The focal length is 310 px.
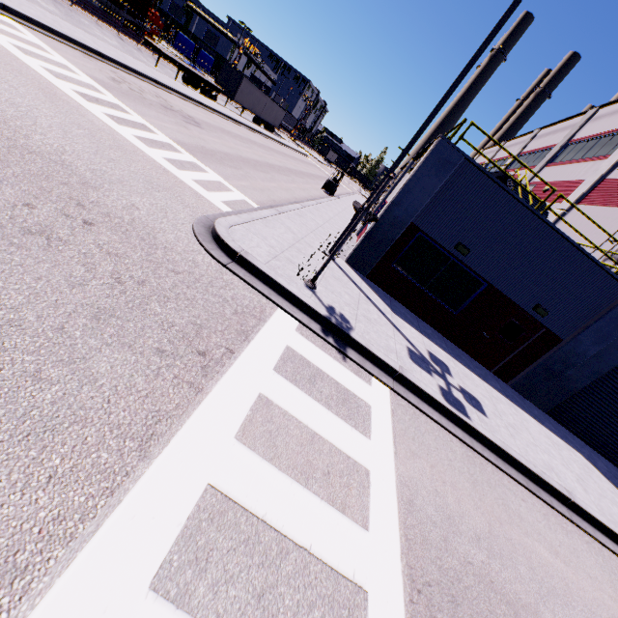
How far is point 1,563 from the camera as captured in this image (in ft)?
6.01

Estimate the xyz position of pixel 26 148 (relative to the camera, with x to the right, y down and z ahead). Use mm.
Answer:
(-4824, -2746, 5277)

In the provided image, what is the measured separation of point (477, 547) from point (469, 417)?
3133 millimetres

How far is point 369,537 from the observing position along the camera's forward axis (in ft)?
11.4

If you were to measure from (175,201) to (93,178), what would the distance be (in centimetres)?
170

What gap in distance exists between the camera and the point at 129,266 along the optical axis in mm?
4547

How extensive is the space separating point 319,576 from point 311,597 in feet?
0.59

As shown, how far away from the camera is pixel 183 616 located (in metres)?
2.12

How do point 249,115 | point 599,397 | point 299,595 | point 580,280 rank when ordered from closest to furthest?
point 299,595, point 580,280, point 599,397, point 249,115

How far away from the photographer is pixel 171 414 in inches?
125

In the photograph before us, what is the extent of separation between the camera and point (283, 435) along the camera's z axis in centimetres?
383

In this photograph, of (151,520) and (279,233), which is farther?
(279,233)

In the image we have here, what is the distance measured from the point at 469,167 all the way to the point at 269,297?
8090 millimetres

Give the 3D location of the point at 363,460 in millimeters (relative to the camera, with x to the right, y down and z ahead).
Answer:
(769, 2130, 4355)

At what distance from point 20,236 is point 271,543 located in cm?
449

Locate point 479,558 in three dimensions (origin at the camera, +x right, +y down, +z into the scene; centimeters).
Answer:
(234, 342, 423)

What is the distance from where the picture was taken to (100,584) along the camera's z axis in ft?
6.57

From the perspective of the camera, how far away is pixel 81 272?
390cm

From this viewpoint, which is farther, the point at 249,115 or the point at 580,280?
the point at 249,115

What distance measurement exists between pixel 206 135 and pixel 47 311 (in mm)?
15256

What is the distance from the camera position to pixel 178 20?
240 ft

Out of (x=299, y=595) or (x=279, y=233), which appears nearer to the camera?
(x=299, y=595)

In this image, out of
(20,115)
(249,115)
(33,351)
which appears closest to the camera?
(33,351)
